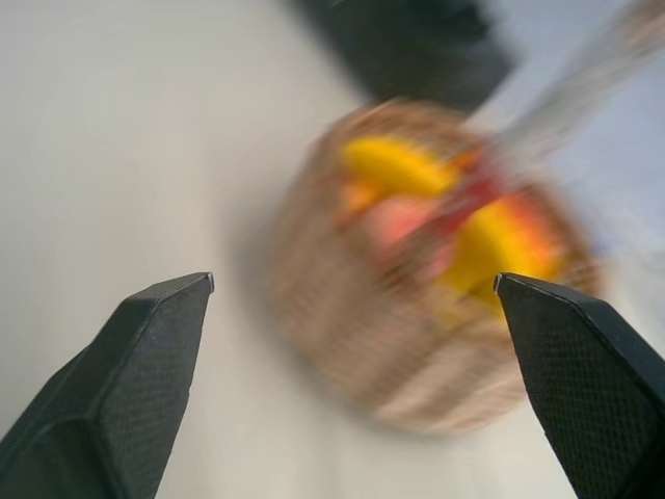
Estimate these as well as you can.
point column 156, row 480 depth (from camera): 2.8 in.
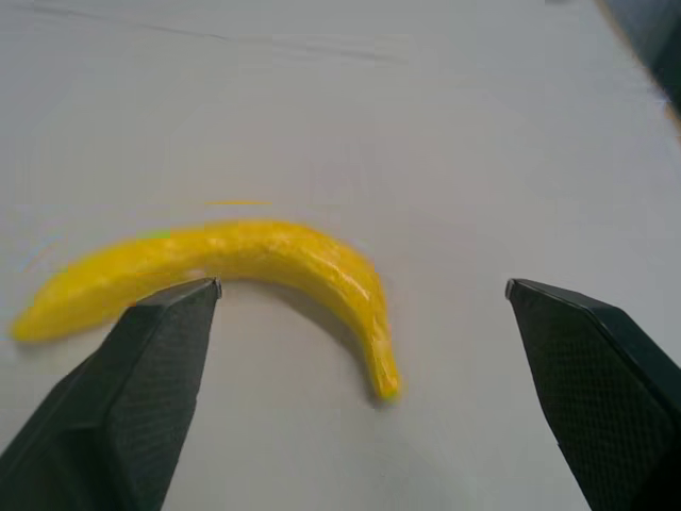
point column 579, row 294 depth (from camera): 3.1 in.
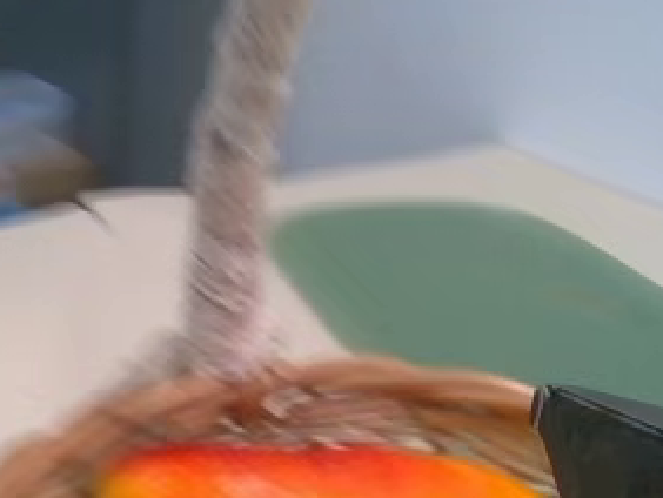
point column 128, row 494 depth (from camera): 8.0 in.
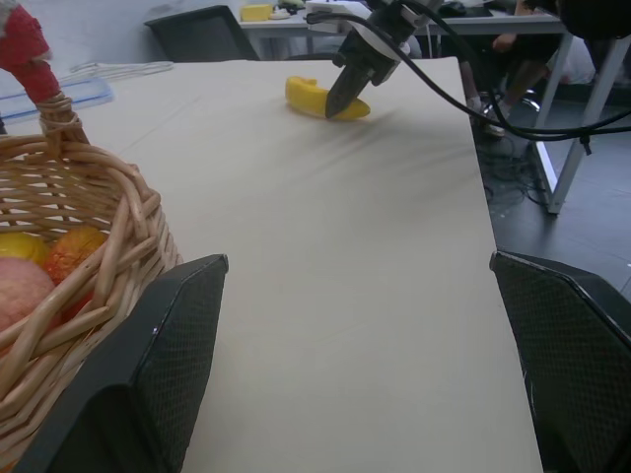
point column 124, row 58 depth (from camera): 35.5 in.
